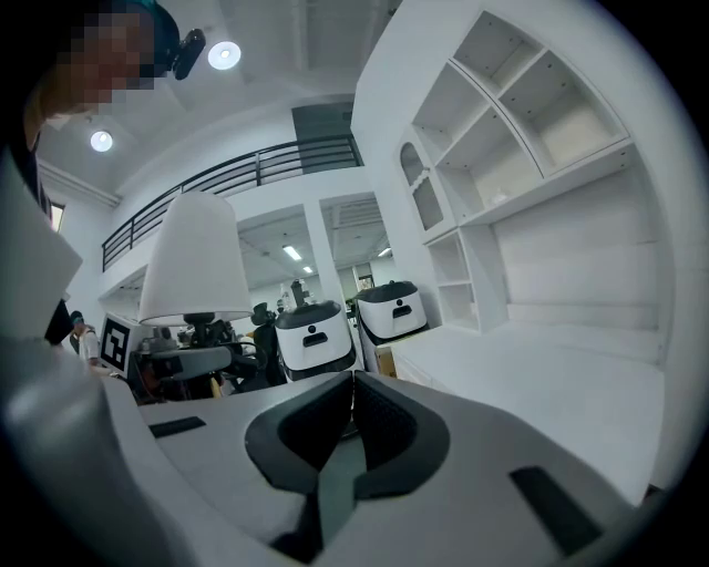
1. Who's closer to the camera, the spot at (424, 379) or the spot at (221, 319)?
the spot at (221, 319)
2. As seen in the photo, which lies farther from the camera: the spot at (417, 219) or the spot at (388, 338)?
the spot at (388, 338)
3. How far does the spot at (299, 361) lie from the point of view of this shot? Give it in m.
1.058m
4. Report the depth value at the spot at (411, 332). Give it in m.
1.308m
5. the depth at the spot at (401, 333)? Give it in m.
1.267m
